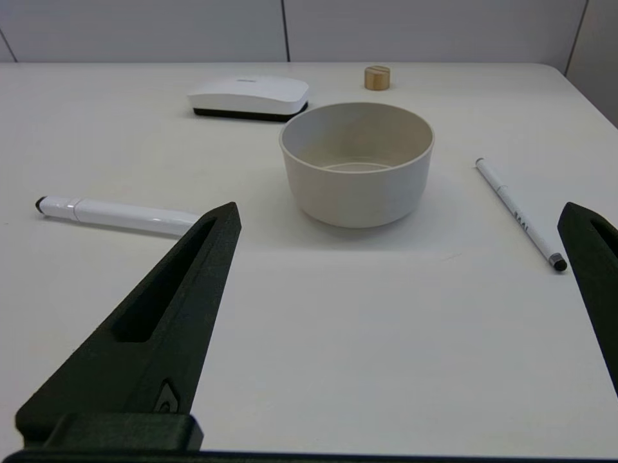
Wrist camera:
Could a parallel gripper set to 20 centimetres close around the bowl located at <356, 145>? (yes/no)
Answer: yes
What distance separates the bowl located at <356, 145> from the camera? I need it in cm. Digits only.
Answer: 34.2
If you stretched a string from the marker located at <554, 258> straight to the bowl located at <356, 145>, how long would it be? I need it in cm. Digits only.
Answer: 17.5
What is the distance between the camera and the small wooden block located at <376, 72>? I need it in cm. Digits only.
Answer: 49.0
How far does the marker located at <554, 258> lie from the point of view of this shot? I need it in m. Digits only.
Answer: 0.250
